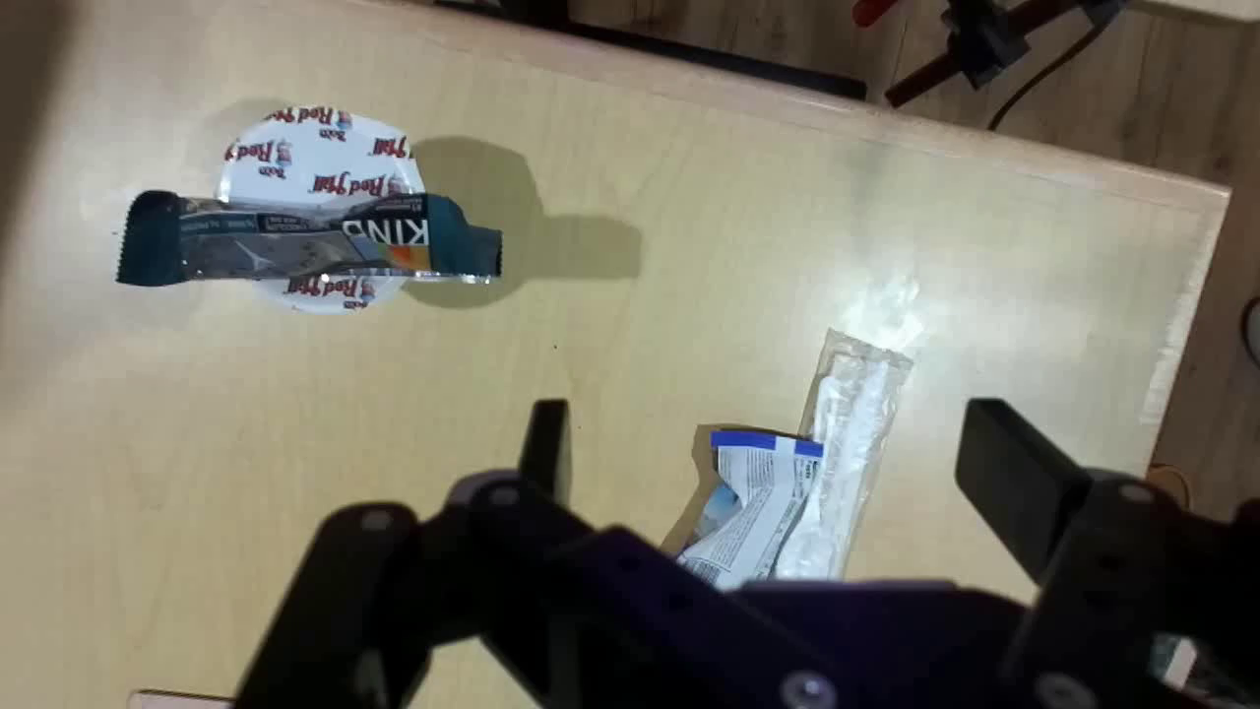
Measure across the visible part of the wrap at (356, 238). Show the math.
True span ≈ 16.2 cm
Edge pixels: (123, 238), (500, 238)
Span in the image = 500 - 123 = 377 px
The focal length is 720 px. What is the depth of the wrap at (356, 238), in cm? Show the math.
Distance from the camera = focal length * true span / span in the image = 720 * 16.2 / 377 = 30.9 cm
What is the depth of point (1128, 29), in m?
1.277
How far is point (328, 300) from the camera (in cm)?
34.8
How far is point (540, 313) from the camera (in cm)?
43.7
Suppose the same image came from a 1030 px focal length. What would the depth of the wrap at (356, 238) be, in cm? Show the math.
Distance from the camera = focal length * true span / span in the image = 1030 * 16.2 / 377 = 44.3 cm
